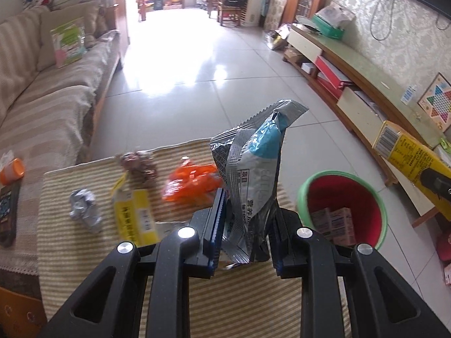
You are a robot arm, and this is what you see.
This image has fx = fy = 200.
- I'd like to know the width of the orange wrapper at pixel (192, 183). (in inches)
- about 2.8 in
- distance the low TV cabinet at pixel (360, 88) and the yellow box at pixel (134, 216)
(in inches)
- about 55.5 in
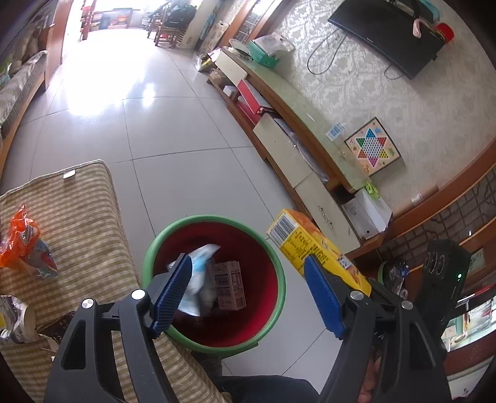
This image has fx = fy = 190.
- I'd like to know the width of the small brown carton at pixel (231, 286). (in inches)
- about 2.4 in
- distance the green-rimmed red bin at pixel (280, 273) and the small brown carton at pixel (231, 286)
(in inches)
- about 4.5 in
